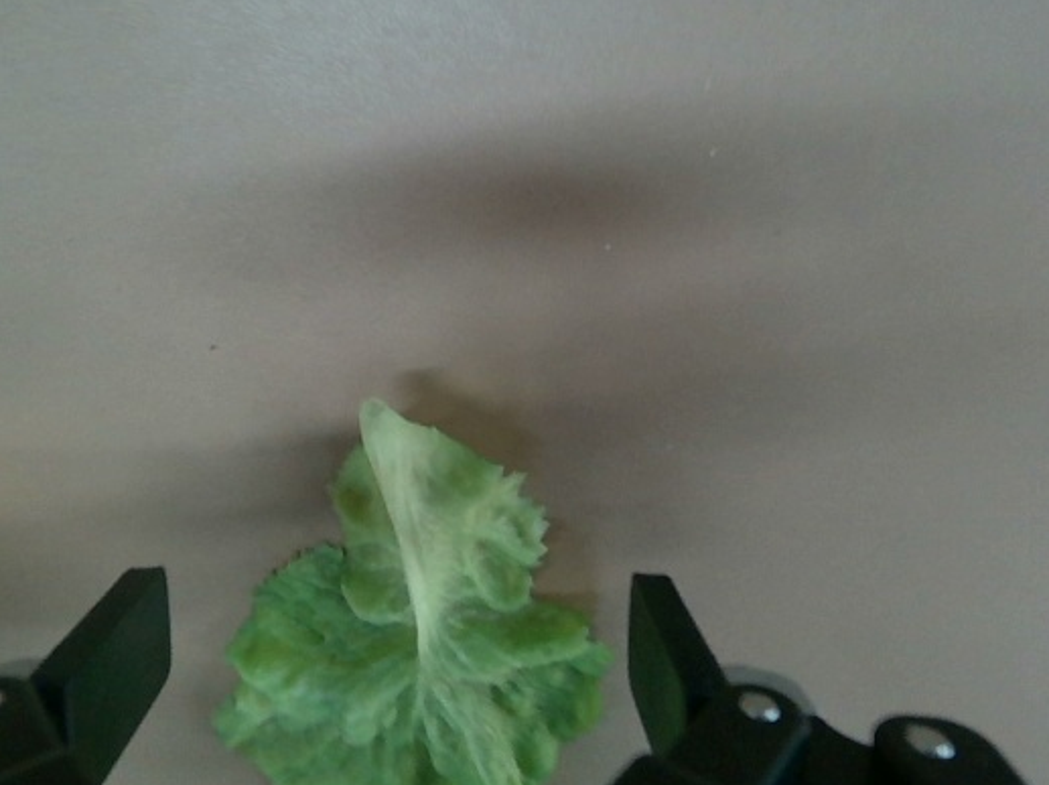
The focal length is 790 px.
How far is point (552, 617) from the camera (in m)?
0.235
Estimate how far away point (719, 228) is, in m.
0.209
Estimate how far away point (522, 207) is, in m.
0.210
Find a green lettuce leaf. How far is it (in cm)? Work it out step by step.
Location: (400, 664)
Edges: (286, 567), (576, 734)
Apparent span = sqrt((576 - 286)^2 + (734 - 567)^2) = 335 px
Actual span ≈ 11.0 cm
Depth = focal length * actual span / apparent span = 790 * 11.0 / 335 = 25.9 cm
